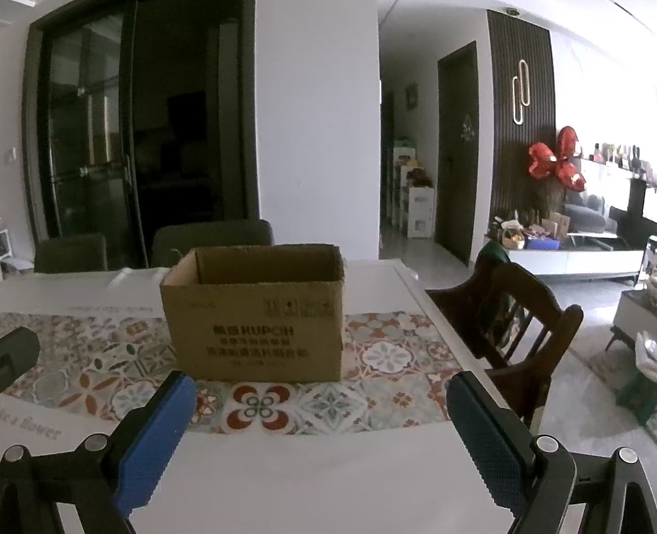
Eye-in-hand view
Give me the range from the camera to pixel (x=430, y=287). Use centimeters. 248.4 cm
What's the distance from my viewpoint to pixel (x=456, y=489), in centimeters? 25.8 cm
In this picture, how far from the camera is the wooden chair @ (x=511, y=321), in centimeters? 63.8 cm
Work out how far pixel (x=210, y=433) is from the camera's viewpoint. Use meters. 0.334 m
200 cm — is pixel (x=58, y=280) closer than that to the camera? yes
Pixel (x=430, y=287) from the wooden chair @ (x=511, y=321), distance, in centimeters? 188.7 cm
